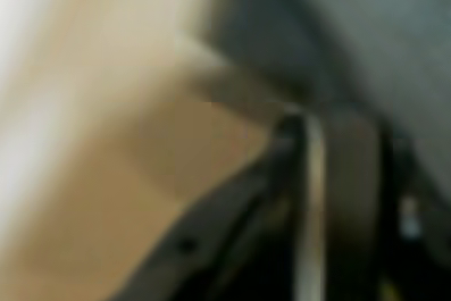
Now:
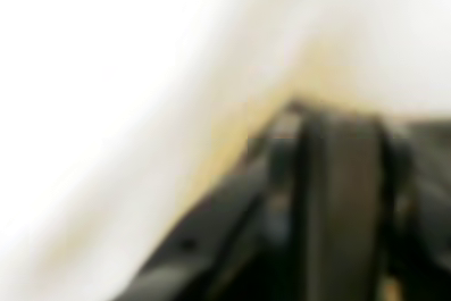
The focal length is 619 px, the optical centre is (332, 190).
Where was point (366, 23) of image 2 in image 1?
out of view
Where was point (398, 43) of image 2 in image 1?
out of view
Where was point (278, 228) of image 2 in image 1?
on the gripper
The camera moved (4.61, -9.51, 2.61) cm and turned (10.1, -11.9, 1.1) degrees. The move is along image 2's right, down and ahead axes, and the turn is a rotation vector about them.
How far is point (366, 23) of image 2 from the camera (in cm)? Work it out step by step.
Same point in image 1: out of view, so can't triangulate
Estimated depth: about 16.2 cm
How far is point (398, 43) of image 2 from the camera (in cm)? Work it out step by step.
Same point in image 1: out of view, so can't triangulate
Estimated depth: about 16.5 cm
